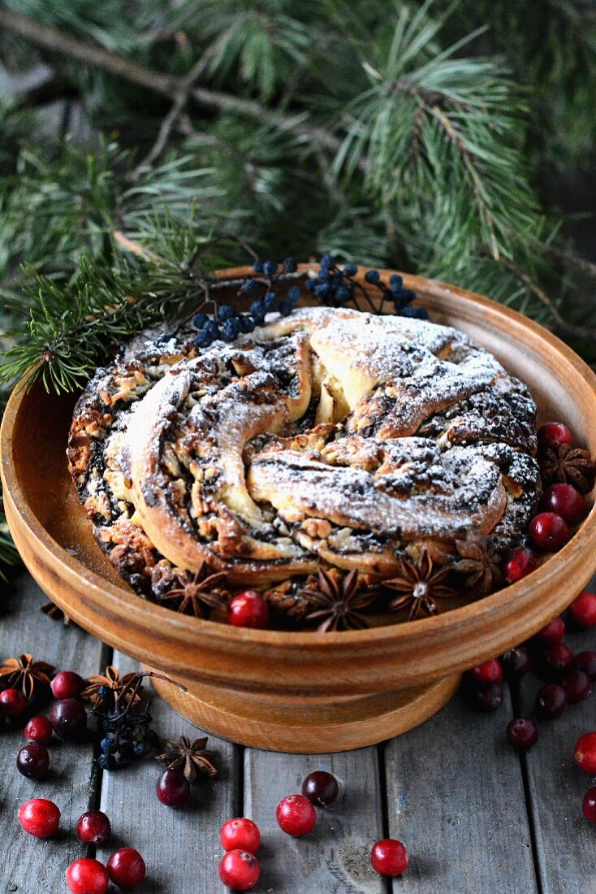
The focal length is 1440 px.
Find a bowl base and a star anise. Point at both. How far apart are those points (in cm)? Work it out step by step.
Bowl base: at (307, 716), depth ≈ 64.2 cm
Star anise: at (419, 587), depth ≈ 58.1 cm
Gap in the image plane ≈ 7.8 cm
Depth gap = 64.2 - 58.1 = 6.1 cm
Total distance = √(gap in the image plane² + depth gap²) = √(7.8² + 6.1²) = 9.9 cm
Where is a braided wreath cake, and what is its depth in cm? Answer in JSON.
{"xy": [303, 450], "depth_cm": 63.1}
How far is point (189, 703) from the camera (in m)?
0.66
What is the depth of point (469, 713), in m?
0.68
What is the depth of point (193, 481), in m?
0.61
